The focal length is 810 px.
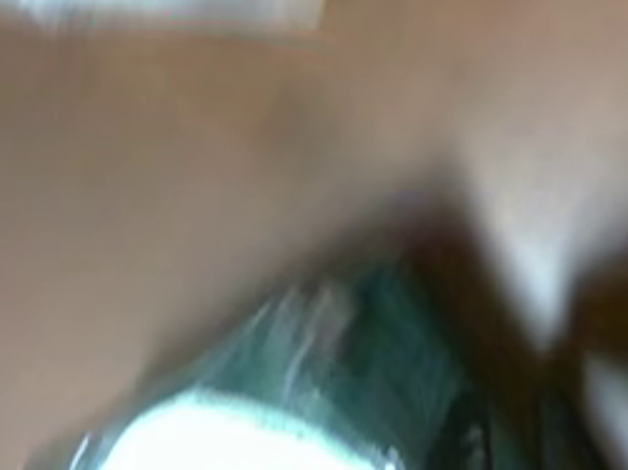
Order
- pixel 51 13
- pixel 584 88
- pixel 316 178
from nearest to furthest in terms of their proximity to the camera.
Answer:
1. pixel 584 88
2. pixel 316 178
3. pixel 51 13

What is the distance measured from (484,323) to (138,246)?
0.060 metres

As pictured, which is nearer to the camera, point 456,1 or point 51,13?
point 456,1

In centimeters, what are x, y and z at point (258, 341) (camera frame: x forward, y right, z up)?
(12.4, -0.7, -1.5)

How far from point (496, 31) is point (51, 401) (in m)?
0.105

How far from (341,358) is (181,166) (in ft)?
0.139

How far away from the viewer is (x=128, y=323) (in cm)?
14.5

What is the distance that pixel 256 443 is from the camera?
11.7 centimetres

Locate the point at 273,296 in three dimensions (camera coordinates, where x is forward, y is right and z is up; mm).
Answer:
(128, -5, -9)

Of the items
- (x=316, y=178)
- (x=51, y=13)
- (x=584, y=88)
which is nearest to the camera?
(x=584, y=88)

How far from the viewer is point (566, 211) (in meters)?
0.101

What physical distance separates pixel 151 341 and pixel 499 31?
7.8cm

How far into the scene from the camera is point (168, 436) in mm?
126

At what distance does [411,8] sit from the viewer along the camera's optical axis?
10.6 cm

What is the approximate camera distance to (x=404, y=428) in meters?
0.108

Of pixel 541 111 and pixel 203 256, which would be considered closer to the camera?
pixel 541 111

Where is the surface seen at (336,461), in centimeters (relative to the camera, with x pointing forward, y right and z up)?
(11.0, 0.4, -2.9)

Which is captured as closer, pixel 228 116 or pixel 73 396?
pixel 228 116

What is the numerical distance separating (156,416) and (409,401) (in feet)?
0.131

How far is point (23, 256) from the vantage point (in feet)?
0.508

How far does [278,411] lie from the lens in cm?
11.3

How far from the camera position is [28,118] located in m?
0.148

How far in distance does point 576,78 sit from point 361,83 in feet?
0.100
